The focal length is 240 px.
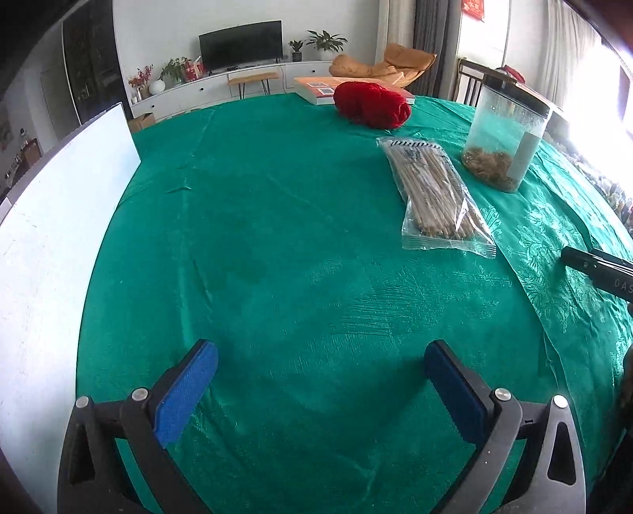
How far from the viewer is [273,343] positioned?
0.371ft

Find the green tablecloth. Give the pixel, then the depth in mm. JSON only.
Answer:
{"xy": [277, 245], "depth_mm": 150}

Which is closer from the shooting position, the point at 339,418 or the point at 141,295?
the point at 339,418

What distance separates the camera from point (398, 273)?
138 millimetres

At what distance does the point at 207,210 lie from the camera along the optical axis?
0.173m

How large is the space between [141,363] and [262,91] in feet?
8.889

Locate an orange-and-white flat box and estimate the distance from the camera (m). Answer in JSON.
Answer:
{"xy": [317, 89], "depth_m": 0.333}

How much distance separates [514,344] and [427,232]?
9.2 cm

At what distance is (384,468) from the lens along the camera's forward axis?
3.04 inches

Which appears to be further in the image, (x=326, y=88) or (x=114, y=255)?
(x=326, y=88)

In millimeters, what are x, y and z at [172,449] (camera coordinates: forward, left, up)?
(77, 71, -85)

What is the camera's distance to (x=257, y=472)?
76 mm

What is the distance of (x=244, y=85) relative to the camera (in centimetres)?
186.1

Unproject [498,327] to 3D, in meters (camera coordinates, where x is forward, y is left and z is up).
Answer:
(0.115, -0.106, -0.034)

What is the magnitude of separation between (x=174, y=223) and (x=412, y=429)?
20.6cm

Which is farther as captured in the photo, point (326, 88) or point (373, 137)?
point (326, 88)

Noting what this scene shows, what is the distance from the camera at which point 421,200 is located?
160mm

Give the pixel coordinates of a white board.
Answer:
(59,222)

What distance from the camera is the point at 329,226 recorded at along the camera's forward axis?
0.161m

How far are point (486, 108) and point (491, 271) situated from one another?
176 mm
